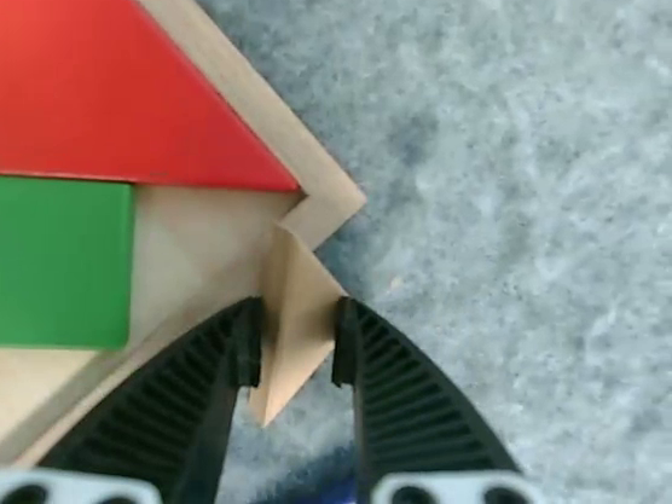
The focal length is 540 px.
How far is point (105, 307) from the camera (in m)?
0.113
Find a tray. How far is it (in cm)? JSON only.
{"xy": [214, 58], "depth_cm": 11.9}
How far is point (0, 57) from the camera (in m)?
0.112
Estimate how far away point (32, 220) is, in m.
0.112
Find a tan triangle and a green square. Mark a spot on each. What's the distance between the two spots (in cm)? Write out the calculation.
Tan triangle: pixel (293, 274), depth ≈ 11.3 cm
Green square: pixel (38, 258), depth ≈ 11.2 cm
Difference in the image plane ≈ 5.2 cm
Depth difference = 11.3 − 11.2 = 0.1 cm
Straight-line distance = √(difference in the image plane² + depth difference²) = √(5.2² + 0.1²) = 5.2 cm
